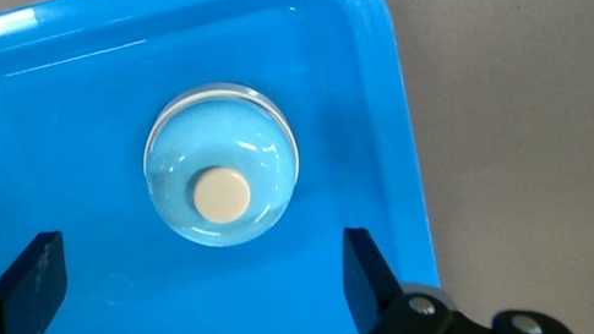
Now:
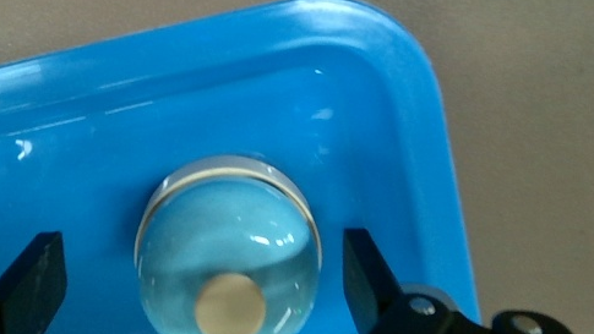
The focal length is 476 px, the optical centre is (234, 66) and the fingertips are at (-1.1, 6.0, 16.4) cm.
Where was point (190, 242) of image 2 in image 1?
[189, 147]
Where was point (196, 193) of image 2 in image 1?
[193, 111]
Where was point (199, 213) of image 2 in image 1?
[195, 125]
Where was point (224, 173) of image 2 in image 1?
[216, 94]
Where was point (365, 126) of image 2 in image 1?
[332, 55]
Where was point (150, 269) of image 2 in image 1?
[156, 170]
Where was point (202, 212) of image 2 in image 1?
[198, 123]
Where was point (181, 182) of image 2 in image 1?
[181, 103]
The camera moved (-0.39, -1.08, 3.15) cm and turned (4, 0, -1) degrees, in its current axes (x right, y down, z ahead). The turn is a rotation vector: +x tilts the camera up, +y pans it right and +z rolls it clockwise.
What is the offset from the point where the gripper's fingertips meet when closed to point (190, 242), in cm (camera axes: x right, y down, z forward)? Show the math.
Same point in image 1: (189, 147)
Lens distortion: small
Without the rotation = (189, 147) rotated by (-4, 0, 1) degrees = (187, 181)
Parallax in y = 181 − 242 = -61 px
Pixels from centre = 181 − 66 = 115 px
Depth = (focal length × move down − pixels from centre × move ahead) ÷ parallax = (476 × (-1.08) − 115 × 3.15) ÷ (-61) = (-514.08 − 362.25) ÷ (-61) = -876.33 ÷ (-61) = 14.4 cm
Right of the camera = (x − centre x) × depth ÷ focal length = (190 − 234) × 14.4 ÷ 476 = -1.3 cm
Down from the camera = (y − centre y) × depth ÷ focal length = (242 − 66) × 14.4 ÷ 476 = 5.3 cm
Offset = (right, down, depth) − fingertips = (-1.3, 5.3, 14.4) − (-1.1, 6.0, 16.4) = (-0.2, -0.7, -2.0) cm
Is that point where the fingertips would close? yes
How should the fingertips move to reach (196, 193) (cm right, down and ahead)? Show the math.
Same point in image 1: (193, 111)
Lens distortion: small
Without the rotation = (193, 111) rotated by (-4, 0, 1) degrees = (192, 144)
Parallax in y = 144 − 193 = -49 px
Pixels from centre = 144 − 66 = 78 px
Depth = (focal length × move down − pixels from centre × move ahead) ÷ parallax = (476 × (-1.08) − 78 × 3.15) ÷ (-49) = (-514.08 − 245.7) ÷ (-49) = -759.78 ÷ (-49) = 15.5 cm
Right of the camera = (x − centre x) × depth ÷ focal length = (196 − 234) × 15.5 ÷ 476 = -1.2 cm
Down from the camera = (y − centre y) × depth ÷ focal length = (193 − 66) × 15.5 ÷ 476 = 4.1 cm
Offset = (right, down, depth) − fingertips = (-1.2, 4.1, 15.5) − (-1.1, 6.0, 16.4) = (-0.1, -1.9, -0.9) cm
Is that point where the fingertips would close? no
